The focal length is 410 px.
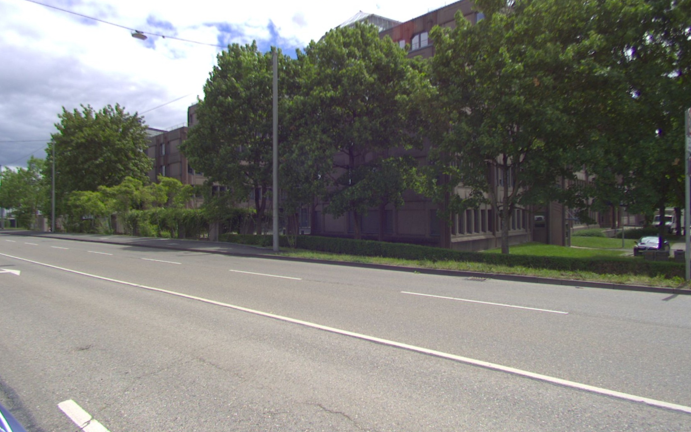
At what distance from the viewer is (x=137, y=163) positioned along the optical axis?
156 feet

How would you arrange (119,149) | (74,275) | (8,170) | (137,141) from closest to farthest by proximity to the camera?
(74,275)
(119,149)
(137,141)
(8,170)

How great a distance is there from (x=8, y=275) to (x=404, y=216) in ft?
76.2

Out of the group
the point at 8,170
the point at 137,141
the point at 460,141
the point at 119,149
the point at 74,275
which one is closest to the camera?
the point at 74,275

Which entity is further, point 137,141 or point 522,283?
point 137,141

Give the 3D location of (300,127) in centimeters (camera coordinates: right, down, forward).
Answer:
(-226, -436, 2071)

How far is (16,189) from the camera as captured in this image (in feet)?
190

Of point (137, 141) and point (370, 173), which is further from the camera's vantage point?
point (137, 141)

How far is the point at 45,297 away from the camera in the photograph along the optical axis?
25.4ft

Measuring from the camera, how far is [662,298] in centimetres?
794

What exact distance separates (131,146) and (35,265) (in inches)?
1497

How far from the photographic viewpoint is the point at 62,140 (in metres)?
46.5

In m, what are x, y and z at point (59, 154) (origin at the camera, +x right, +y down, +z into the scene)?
(-33.01, -6.96, 46.31)

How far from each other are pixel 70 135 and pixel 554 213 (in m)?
50.1

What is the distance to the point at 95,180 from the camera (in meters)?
43.7

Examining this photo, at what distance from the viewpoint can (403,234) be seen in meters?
30.0

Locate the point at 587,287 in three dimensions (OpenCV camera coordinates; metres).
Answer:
(5.34, 1.53, 9.36)

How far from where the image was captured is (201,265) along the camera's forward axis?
14024 millimetres

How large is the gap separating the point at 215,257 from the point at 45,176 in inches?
1779

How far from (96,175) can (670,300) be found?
165 ft

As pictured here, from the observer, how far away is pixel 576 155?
14.8 m

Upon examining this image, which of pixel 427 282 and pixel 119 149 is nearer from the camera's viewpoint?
pixel 427 282

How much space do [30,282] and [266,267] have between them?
20.5ft
